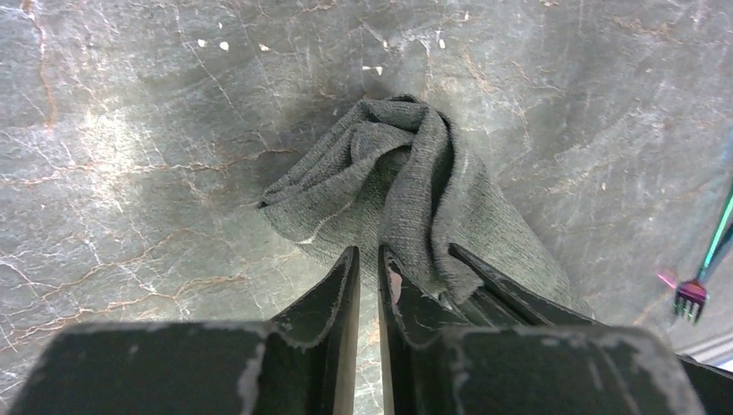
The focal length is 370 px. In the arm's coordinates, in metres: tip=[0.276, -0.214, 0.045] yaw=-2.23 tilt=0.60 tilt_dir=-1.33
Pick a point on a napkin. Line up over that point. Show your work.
Napkin: at (389, 189)
Going straight down, the gripper lands at: (338, 218)
Gap right in the picture ≈ 0.012 m
Gap up in the picture ≈ 0.024 m
Picture right, in the arm's axes = (cos(yaw), sin(yaw)) = (cos(-2.23), sin(-2.23)) = (-0.612, -0.790)
Picture up, in the arm's axes = (-sin(yaw), cos(yaw)) = (0.790, -0.612)
Move = gap right * picture right + gap up * picture up = 0.012 * (-0.612, -0.790) + 0.024 * (0.790, -0.612) = (0.012, -0.024) m
Goal = tip + move = (0.276, -0.214) + (0.012, -0.024) = (0.288, -0.238) m
Distance to move = sqrt(0.012^2 + (-0.024)^2) = 0.027 m
Lined up already (within 0.02 m)? 0.027 >= 0.02, so no
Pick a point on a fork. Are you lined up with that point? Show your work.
Fork: at (691, 298)
Going straight down, the gripper lands at: (338, 218)
Gap right in the picture ≈ 0.352 m
Gap up in the picture ≈ -0.151 m
Picture right, in the arm's axes = (cos(yaw), sin(yaw)) = (cos(-2.23), sin(-2.23)) = (-0.612, -0.790)
Picture up, in the arm's axes = (-sin(yaw), cos(yaw)) = (0.790, -0.612)
Move = gap right * picture right + gap up * picture up = 0.352 * (-0.612, -0.790) + (-0.151) * (0.790, -0.612) = (-0.335, -0.186) m
Goal = tip + move = (0.276, -0.214) + (-0.335, -0.186) = (-0.059, -0.400) m
Distance to move = sqrt((-0.335)^2 + (-0.186)^2) = 0.383 m
Lined up (within 0.02 m)? 0.383 >= 0.02, so no
